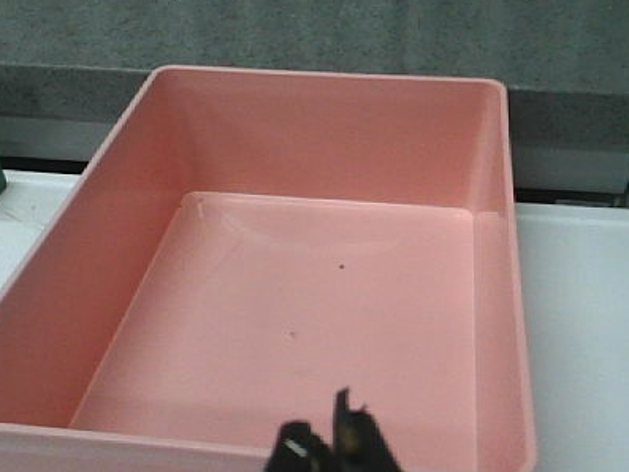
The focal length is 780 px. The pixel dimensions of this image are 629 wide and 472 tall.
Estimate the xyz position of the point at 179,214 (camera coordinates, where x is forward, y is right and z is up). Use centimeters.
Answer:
(57.8, -10.0, 1.6)

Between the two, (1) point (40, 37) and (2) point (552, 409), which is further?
(1) point (40, 37)

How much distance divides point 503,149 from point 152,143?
0.762ft

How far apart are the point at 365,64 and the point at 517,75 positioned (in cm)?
10.7

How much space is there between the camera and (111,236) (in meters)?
0.471

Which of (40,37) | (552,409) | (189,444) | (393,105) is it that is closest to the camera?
(189,444)

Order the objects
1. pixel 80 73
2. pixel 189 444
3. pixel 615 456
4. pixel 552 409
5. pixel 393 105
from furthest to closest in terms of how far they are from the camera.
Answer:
pixel 80 73 > pixel 393 105 > pixel 552 409 > pixel 615 456 > pixel 189 444

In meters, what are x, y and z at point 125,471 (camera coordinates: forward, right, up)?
(0.308, -0.075, -0.093)

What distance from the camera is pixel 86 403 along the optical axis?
1.440 ft

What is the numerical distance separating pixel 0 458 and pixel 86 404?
0.403 ft

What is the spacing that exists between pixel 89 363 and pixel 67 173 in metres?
0.242

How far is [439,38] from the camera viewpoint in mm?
596

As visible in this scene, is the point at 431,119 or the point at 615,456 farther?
the point at 431,119

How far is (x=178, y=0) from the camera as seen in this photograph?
0.662m

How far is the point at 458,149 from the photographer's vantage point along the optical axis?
54.9 centimetres

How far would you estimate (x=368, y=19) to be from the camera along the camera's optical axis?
62.8cm

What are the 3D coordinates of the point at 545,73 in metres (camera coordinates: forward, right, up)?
(0.549, 0.161, 0.112)

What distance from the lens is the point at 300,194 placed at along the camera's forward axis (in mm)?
590

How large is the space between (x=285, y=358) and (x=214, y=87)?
0.202 metres

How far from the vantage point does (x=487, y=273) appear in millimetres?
453

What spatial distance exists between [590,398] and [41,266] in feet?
0.999

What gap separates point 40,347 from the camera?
39.2 cm

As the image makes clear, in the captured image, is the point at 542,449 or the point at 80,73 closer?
the point at 542,449
